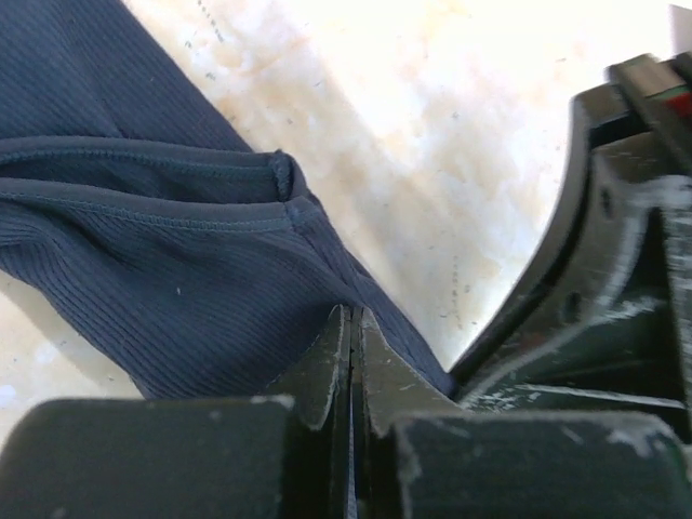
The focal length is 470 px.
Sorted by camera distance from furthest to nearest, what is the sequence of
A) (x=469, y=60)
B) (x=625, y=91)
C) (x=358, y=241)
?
(x=469, y=60) → (x=358, y=241) → (x=625, y=91)

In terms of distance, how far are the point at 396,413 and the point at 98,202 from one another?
9.6 centimetres

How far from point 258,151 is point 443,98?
0.09 metres

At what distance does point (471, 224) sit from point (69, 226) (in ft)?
0.52

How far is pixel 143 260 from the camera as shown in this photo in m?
0.13

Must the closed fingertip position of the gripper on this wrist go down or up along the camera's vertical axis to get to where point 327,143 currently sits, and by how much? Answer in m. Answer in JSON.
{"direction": "up", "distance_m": 0.064}

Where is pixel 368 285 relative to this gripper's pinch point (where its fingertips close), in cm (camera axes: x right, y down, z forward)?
(0.6, -1.0, 1.6)

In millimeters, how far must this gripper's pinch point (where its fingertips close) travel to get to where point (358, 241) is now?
43

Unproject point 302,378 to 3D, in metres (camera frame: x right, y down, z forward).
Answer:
(-0.008, 0.023, 0.089)

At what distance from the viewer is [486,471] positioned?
30 millimetres

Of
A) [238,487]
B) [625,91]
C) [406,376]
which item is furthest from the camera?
[625,91]

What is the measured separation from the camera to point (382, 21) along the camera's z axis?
7.61 inches

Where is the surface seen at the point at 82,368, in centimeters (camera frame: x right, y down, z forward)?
(-7.6, 3.2, 13.6)

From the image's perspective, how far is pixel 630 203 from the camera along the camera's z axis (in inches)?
3.66

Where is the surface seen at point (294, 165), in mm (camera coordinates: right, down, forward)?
(-17, -31, 153)

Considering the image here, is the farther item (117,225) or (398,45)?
(398,45)

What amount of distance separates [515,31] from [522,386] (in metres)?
0.18

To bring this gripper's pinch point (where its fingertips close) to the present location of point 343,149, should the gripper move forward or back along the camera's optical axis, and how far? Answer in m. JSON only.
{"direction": "forward", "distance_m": 0.032}

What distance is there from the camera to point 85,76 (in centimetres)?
12.9

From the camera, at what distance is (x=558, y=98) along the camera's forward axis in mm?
247

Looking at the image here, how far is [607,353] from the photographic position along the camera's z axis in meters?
0.14

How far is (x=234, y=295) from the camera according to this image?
0.14m

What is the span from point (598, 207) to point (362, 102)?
0.351 ft

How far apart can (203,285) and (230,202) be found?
0.03 meters

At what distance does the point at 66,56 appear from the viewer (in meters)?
0.12

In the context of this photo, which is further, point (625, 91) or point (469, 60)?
point (469, 60)

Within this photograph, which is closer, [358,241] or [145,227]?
[145,227]
